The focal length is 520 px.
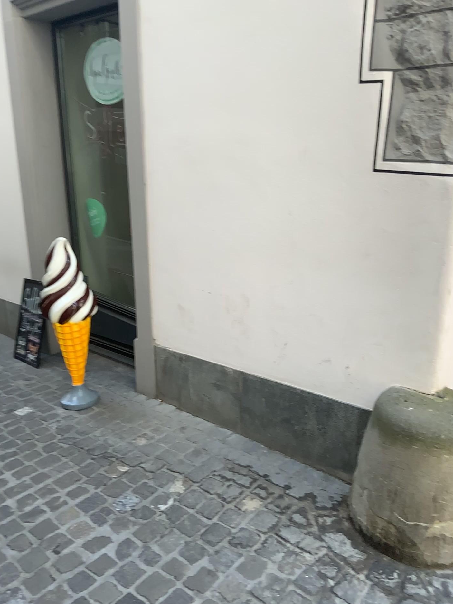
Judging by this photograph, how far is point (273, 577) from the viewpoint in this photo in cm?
165

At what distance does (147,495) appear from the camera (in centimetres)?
209

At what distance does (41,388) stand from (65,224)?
3.95ft

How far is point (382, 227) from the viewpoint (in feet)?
5.77

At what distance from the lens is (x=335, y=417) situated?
2.04 m

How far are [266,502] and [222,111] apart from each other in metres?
1.58

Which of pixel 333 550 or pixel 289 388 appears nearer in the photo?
pixel 333 550

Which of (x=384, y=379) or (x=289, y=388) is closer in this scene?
(x=384, y=379)

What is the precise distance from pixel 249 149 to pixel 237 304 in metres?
0.67

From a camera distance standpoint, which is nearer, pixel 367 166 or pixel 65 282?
pixel 367 166

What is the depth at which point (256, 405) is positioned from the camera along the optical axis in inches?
92.9

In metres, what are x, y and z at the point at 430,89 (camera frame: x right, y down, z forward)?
(0.62, -0.65, 1.57)

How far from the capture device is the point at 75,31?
3343 mm

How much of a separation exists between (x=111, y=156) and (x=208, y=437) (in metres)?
2.43

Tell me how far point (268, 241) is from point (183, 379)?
97 cm

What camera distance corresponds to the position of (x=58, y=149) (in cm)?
352

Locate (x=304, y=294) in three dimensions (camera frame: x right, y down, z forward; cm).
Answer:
(31, -3, 204)

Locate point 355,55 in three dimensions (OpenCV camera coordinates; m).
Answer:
(0.42, -0.80, 1.68)

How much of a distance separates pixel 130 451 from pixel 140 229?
1.11 metres

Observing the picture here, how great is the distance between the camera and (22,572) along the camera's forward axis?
174 centimetres

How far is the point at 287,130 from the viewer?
1.93 meters

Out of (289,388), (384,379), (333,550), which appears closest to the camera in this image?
(333,550)

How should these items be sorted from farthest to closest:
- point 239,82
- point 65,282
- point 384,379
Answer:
point 65,282
point 239,82
point 384,379
